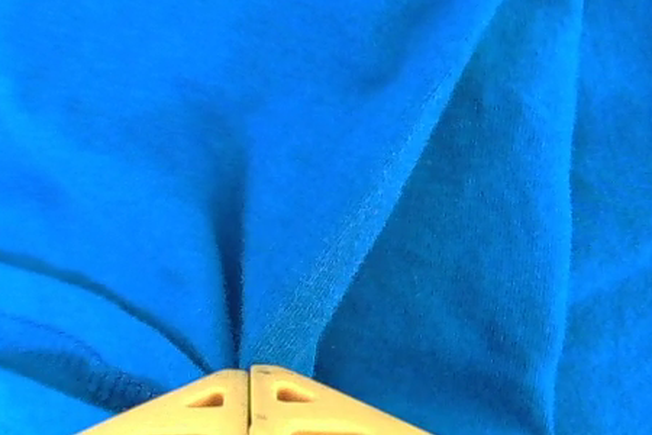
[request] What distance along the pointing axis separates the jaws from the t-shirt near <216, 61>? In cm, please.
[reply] Approximately 3.8 cm.
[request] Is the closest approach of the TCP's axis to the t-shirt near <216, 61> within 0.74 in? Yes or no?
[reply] No.
